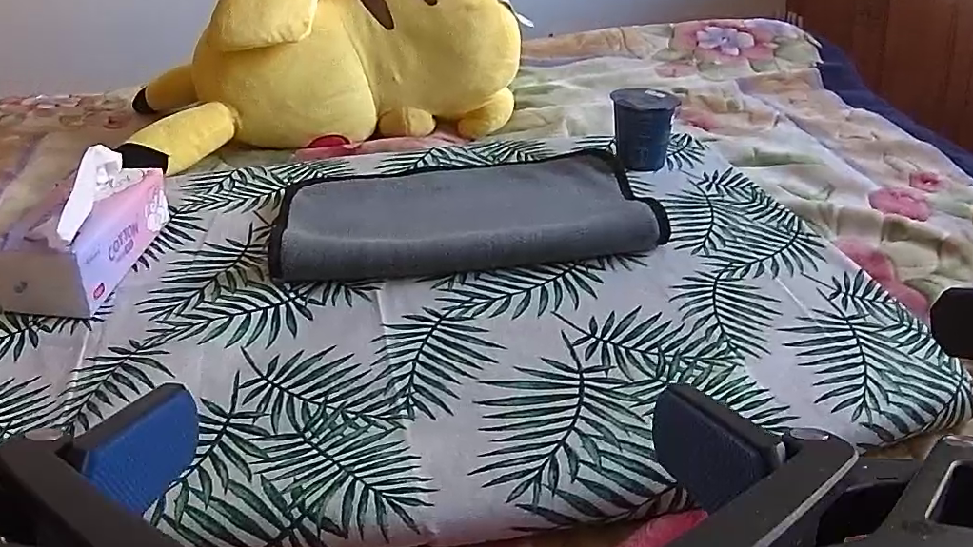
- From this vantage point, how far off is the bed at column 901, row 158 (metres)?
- around 0.692 meters
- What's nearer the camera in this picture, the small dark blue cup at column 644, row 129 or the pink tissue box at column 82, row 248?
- the pink tissue box
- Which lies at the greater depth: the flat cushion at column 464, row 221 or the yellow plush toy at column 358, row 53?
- the yellow plush toy
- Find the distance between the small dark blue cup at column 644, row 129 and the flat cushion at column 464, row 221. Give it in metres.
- around 0.211 meters
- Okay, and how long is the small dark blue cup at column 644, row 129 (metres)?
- around 0.076 meters
